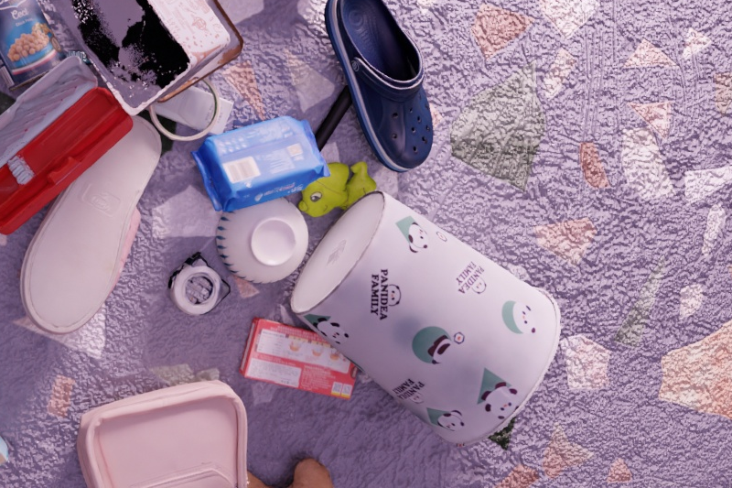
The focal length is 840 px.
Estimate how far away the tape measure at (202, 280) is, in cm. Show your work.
Edge pixels: (177, 268), (214, 308)
True size ≈ 6.7 cm
Apparent size = √((214 - 177)² + (308 - 268)²) = 54 px
Distance = focal length · true size / apparent size = 840 · 6.7 / 54 = 104.2 cm
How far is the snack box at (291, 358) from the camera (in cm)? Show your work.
Edge pixels: (245, 345), (356, 372)
True size ≈ 14.8 cm
Apparent size = √((356 - 245)² + (372 - 345)²) = 114 px
Distance = focal length · true size / apparent size = 840 · 14.8 / 114 = 109.1 cm
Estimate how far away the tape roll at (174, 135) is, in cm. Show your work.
Edge pixels: (153, 127), (219, 92)
True size ≈ 8.9 cm
Apparent size = √((219 - 153)² + (127 - 92)²) = 75 px
Distance = focal length · true size / apparent size = 840 · 8.9 / 75 = 99.7 cm
